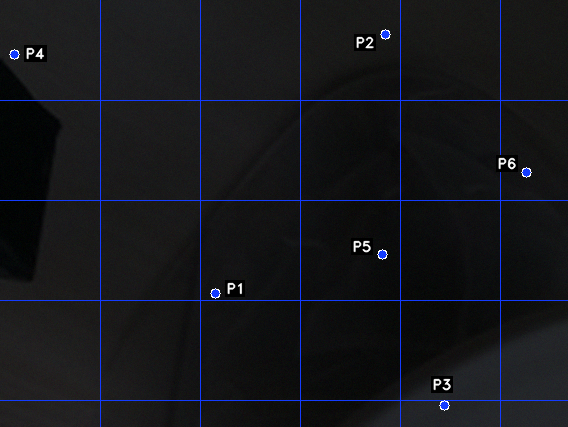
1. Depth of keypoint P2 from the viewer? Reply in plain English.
It's about 0.17 meters away.
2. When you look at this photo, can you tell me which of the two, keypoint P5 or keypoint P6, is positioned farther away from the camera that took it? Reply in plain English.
Keypoint P6, it's more distant.
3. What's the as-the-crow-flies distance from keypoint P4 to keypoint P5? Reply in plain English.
Straight line: 0.11 meters.
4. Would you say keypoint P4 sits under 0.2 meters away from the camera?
Yes
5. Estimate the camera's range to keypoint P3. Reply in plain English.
Approximately 0.08 meters.
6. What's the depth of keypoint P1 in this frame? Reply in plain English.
Roughly 0.15 meters.
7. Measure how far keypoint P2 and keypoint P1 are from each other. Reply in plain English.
roughly 0.07 meters
